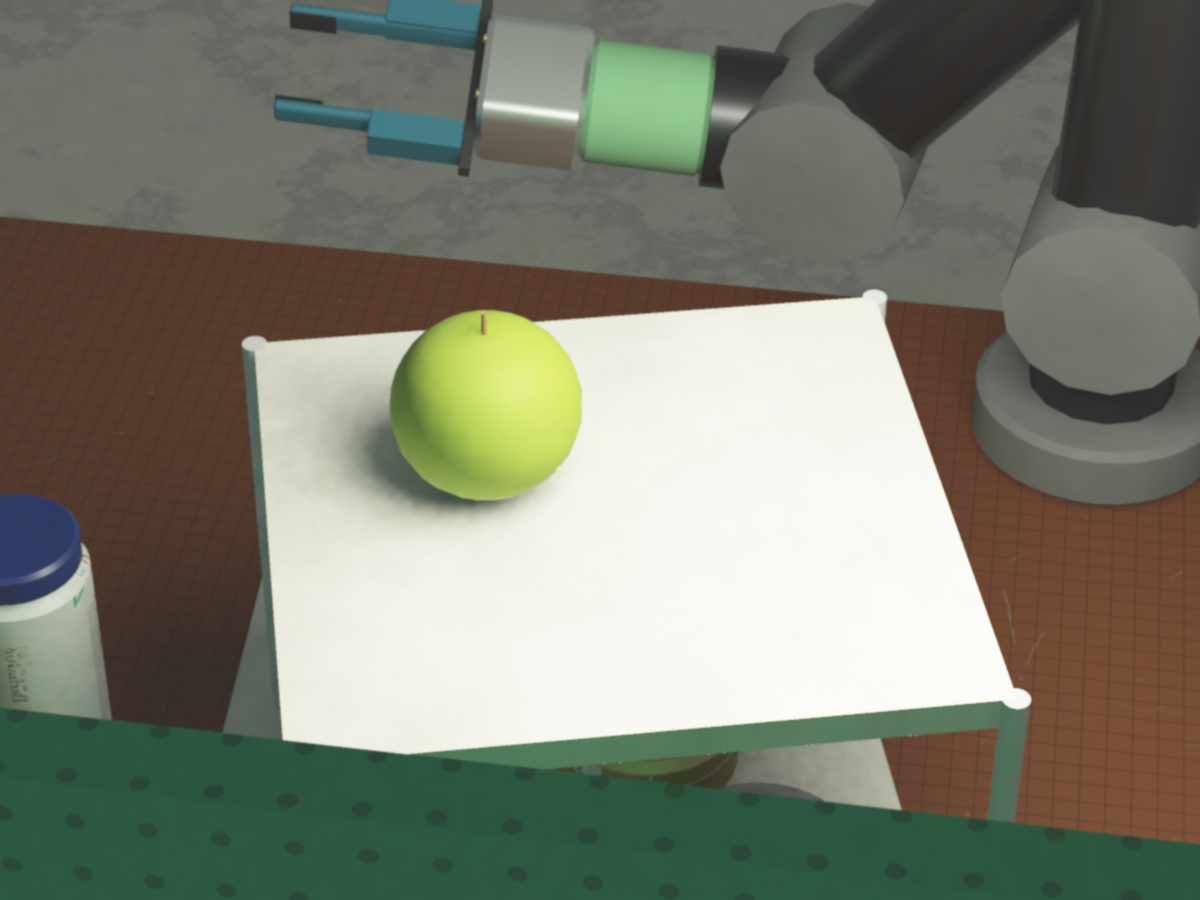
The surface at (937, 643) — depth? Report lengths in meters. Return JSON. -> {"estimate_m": 1.13}
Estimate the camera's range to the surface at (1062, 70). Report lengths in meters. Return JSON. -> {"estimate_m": 3.33}
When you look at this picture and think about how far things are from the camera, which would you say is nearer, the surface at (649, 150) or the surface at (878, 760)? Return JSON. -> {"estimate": "surface at (878, 760)"}
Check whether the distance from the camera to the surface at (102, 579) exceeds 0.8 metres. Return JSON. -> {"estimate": true}
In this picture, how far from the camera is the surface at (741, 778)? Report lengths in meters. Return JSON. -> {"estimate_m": 1.35}
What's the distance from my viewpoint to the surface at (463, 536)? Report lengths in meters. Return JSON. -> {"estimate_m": 1.17}
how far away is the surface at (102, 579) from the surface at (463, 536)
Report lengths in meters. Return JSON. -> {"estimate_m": 0.36}
